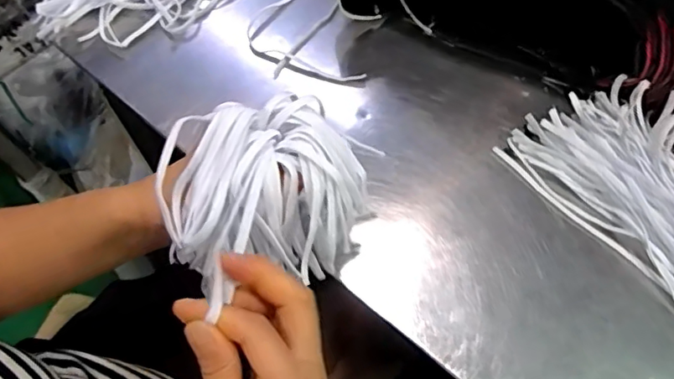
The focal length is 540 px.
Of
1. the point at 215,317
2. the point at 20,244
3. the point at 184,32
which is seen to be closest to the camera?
the point at 215,317

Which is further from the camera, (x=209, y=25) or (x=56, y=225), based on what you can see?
(x=209, y=25)

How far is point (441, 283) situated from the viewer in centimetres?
45.6

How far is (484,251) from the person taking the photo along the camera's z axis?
1.534 ft

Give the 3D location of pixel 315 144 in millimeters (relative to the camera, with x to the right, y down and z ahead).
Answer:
(-13, -28, 341)

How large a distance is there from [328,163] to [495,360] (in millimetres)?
217

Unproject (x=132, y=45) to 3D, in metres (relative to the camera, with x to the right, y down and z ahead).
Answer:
(-0.209, -0.147, 0.558)

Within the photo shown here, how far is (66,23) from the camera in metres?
0.57

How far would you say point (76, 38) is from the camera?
0.57m

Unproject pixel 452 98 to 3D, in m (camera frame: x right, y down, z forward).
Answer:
(0.111, -0.088, 0.524)

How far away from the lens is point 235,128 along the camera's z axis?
329mm

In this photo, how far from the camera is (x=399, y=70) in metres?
0.54

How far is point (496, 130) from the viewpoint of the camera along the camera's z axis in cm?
51.0

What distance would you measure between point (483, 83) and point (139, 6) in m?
0.36

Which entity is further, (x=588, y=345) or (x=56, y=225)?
(x=588, y=345)

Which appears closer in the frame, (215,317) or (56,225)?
(215,317)

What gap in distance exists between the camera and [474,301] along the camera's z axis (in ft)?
1.48

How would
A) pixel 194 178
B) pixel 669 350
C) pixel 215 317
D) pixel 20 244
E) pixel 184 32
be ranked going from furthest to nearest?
1. pixel 184 32
2. pixel 669 350
3. pixel 20 244
4. pixel 194 178
5. pixel 215 317

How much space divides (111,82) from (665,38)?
0.50 metres

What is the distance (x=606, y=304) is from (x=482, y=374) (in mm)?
118

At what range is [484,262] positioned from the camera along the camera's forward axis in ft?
1.52

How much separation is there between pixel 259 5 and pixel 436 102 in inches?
8.67

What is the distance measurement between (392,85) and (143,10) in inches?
10.80
